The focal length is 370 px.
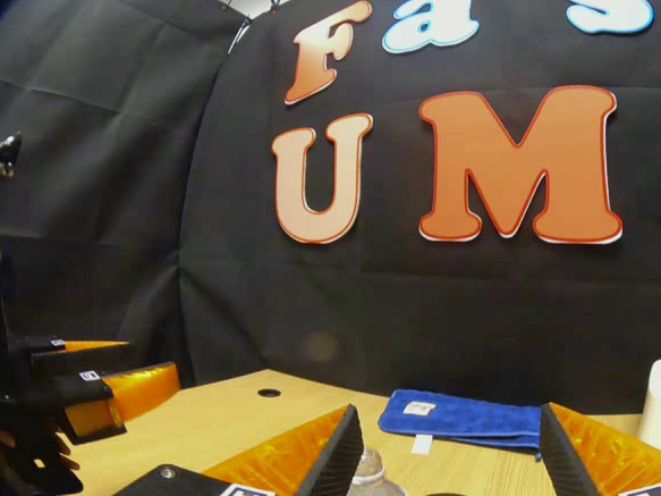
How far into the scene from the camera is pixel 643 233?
39.5 centimetres

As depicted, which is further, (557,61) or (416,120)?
(416,120)

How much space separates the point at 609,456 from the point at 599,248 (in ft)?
1.65

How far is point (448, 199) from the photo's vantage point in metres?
0.61

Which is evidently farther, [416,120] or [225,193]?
[225,193]

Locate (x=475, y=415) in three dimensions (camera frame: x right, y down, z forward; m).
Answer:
(0.229, 0.333, 0.530)

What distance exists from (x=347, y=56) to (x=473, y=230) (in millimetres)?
579

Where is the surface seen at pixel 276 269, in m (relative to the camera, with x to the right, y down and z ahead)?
(-0.137, 0.059, 0.896)

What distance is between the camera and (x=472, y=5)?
22.78 inches

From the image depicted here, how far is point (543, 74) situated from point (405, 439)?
77.2 centimetres

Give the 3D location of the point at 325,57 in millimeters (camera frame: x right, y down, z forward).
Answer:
(-50, -546, 825)

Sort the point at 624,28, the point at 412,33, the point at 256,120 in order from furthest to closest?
the point at 256,120 → the point at 412,33 → the point at 624,28

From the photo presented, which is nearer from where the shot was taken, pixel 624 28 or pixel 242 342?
pixel 624 28

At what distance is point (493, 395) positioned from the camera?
562 millimetres

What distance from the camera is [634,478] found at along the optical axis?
0.06 metres

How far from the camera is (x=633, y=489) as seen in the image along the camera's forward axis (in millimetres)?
51

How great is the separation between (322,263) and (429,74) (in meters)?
0.50

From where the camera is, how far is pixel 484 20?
0.56 metres

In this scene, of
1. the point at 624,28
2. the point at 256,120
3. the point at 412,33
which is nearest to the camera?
the point at 624,28

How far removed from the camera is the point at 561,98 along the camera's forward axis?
0.47 meters

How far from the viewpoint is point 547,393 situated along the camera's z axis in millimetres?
500

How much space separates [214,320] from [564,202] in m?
0.96

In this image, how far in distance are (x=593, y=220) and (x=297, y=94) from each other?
770 millimetres
